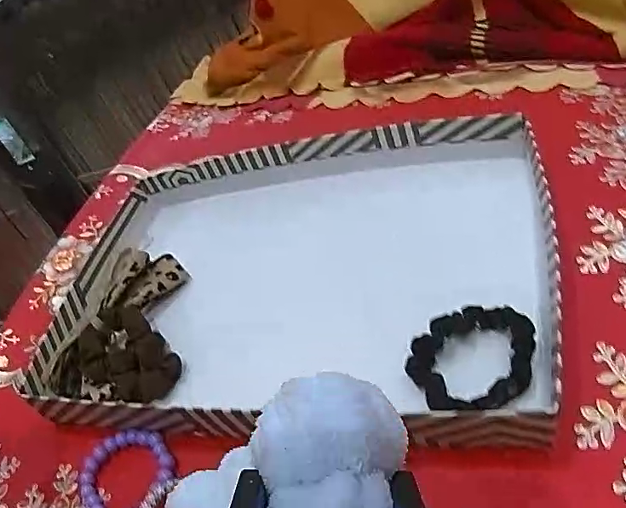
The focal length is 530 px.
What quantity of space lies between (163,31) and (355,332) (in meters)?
0.814

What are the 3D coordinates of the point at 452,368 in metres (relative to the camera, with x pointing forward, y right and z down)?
(0.254, 0.071, 0.057)

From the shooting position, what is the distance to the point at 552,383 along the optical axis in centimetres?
21.0

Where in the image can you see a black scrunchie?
(469, 316)

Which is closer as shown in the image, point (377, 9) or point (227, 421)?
point (227, 421)

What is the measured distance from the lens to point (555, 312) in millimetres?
222

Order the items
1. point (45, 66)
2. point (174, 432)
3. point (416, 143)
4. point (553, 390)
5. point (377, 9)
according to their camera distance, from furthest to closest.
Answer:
point (45, 66) → point (377, 9) → point (416, 143) → point (174, 432) → point (553, 390)

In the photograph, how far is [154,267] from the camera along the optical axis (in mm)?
373

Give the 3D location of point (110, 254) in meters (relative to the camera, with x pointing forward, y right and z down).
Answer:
(0.412, -0.167, -0.004)

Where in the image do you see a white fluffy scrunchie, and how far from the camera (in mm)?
(329,440), 105 mm

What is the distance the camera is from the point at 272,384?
0.286 m

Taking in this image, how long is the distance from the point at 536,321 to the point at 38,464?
1.086ft

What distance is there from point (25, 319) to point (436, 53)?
0.466 metres

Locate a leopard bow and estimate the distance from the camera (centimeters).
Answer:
(124,363), 30.6 centimeters

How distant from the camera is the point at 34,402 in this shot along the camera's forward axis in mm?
304

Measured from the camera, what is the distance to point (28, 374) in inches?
12.54

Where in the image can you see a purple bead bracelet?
(90,472)

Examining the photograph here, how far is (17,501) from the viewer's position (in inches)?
11.41

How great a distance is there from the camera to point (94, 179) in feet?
4.110

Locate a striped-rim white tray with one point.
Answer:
[546,210]

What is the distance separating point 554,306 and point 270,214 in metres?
0.233

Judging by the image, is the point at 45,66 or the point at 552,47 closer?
the point at 552,47
